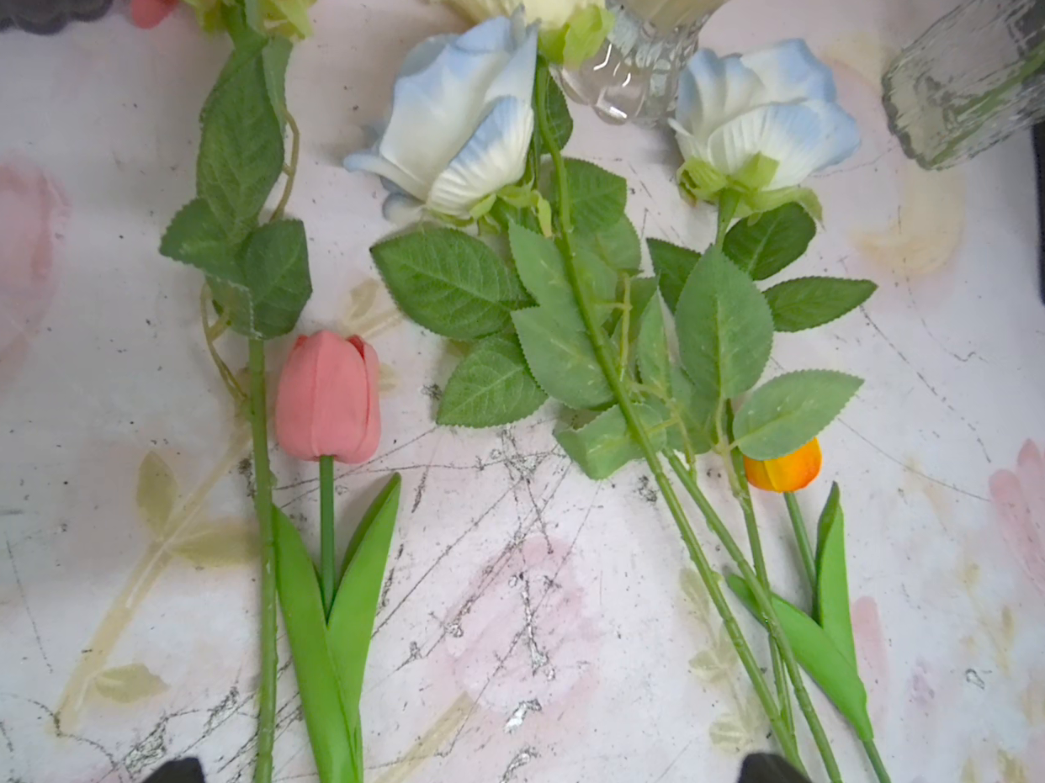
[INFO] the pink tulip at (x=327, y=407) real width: 1.3 inches
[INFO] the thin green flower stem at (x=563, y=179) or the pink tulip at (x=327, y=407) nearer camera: the pink tulip
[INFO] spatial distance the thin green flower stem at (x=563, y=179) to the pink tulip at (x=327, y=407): 5.4 inches
